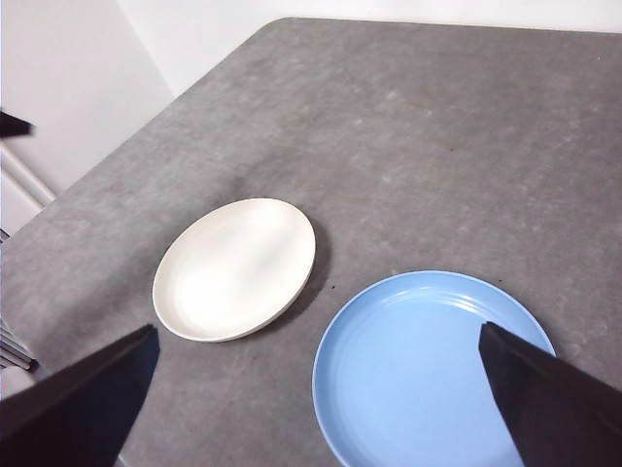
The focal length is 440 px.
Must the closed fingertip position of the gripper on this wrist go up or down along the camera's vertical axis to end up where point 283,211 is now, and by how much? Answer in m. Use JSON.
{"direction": "up", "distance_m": 0.055}

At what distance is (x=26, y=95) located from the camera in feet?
4.04

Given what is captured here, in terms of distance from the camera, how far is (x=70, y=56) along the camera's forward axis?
4.206 ft

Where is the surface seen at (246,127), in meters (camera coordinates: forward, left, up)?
(0.726, 0.120, 0.173)

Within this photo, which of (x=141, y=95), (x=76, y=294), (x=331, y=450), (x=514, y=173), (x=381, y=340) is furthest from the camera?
(x=141, y=95)

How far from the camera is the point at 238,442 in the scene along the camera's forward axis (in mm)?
397

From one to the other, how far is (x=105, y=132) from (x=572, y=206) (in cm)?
140.6

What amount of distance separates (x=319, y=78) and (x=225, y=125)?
0.18 m

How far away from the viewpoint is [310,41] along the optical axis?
85.9 centimetres

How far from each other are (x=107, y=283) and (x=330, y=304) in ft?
1.03

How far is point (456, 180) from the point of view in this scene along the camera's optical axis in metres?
0.52

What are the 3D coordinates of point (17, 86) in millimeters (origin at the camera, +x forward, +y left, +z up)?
(1204, 829, 401)

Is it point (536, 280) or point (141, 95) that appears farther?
point (141, 95)

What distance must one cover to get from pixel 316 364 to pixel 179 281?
0.22 m

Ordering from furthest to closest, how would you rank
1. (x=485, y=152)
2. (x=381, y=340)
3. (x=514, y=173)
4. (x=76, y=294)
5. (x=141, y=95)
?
1. (x=141, y=95)
2. (x=76, y=294)
3. (x=485, y=152)
4. (x=514, y=173)
5. (x=381, y=340)

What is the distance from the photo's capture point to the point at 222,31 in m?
1.15

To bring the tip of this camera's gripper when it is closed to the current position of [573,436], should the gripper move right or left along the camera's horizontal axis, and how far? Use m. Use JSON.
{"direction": "right", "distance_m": 0.048}

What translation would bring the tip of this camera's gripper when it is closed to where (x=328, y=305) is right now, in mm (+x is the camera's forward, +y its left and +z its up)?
(339, -10, -47)

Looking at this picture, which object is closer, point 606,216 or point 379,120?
point 606,216

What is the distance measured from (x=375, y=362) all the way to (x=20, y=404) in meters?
0.35

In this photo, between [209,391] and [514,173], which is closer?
[209,391]

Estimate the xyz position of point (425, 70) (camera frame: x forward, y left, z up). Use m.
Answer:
(0.685, -0.166, 0.252)

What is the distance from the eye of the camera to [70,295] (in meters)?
0.59

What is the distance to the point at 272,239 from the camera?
0.54 metres

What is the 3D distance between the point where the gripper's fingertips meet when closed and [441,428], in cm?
28.1

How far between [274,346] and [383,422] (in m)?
0.14

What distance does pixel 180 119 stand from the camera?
808mm
